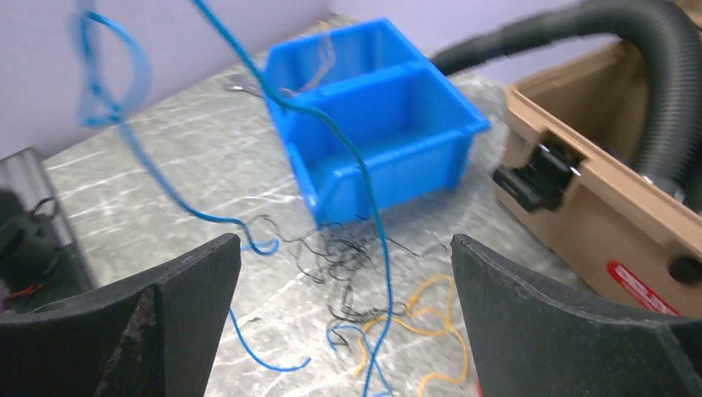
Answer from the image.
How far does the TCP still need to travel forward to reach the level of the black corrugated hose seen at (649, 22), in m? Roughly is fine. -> The black corrugated hose seen at (649, 22) is 0.30 m ahead.
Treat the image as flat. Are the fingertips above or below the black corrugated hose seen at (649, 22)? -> In the image, the fingertips are below the black corrugated hose seen at (649, 22).
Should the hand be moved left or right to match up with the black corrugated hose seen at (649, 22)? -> Looks like right.
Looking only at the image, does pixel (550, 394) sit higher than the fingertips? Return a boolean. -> False.
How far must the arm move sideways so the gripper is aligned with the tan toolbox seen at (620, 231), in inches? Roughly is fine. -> Should be 10 in right.
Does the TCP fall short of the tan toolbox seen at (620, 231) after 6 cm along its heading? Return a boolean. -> True
